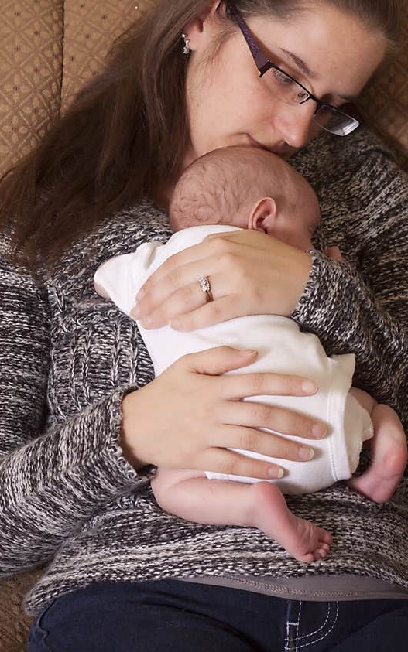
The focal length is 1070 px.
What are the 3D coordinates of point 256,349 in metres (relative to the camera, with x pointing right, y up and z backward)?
(0.06, -0.03, -1.29)

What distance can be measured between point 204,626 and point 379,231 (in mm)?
705

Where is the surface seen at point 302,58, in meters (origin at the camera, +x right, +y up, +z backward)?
(0.14, 0.38, -1.52)

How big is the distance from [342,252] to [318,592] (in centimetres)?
57

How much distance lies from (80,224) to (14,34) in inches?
20.1

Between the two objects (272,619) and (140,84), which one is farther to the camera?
(140,84)

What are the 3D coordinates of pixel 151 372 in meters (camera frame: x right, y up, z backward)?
(-0.07, -0.06, -1.44)

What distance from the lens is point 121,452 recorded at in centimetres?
129

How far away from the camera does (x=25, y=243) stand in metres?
1.55

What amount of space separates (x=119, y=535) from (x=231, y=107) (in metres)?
0.62

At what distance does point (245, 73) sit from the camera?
5.02 ft

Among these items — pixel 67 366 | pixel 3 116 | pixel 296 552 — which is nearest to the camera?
pixel 296 552

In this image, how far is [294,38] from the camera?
4.98ft

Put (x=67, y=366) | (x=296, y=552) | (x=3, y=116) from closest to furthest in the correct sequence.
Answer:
1. (x=296, y=552)
2. (x=67, y=366)
3. (x=3, y=116)

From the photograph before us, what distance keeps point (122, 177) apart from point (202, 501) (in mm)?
556

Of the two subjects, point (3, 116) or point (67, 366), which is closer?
point (67, 366)

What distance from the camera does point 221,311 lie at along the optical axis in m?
1.28

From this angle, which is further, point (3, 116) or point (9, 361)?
point (3, 116)

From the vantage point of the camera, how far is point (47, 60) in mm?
1872

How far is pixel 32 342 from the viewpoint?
5.03 feet

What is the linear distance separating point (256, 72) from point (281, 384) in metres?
0.51

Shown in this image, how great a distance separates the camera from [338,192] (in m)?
1.70

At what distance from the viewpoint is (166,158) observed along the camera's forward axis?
5.31 ft
